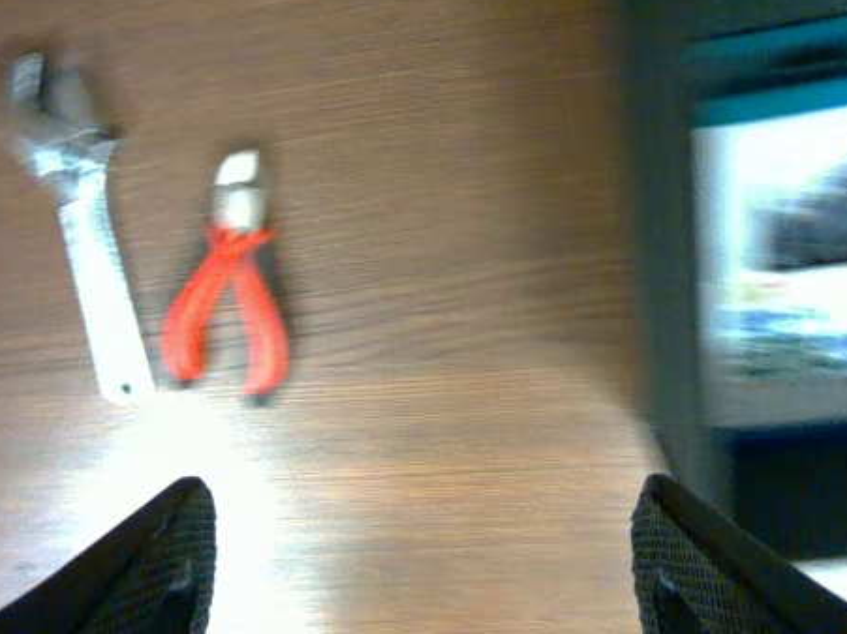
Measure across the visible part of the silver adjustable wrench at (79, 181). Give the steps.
Real size ≈ 14.8 cm
Edge pixels: (34, 53), (153, 391)
Size in the image = √((153 - 34)² + (391 - 53)²) = 358 px
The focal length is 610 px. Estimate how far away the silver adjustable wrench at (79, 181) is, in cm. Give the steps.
Distance = focal length · real size / size in the image = 610 · 14.8 / 358 = 25.2 cm
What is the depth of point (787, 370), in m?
0.226
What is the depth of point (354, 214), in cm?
24.2
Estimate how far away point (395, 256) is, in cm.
24.7
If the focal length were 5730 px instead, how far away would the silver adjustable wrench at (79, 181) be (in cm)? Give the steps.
Distance = focal length · real size / size in the image = 5730 · 14.8 / 358 = 236.9 cm
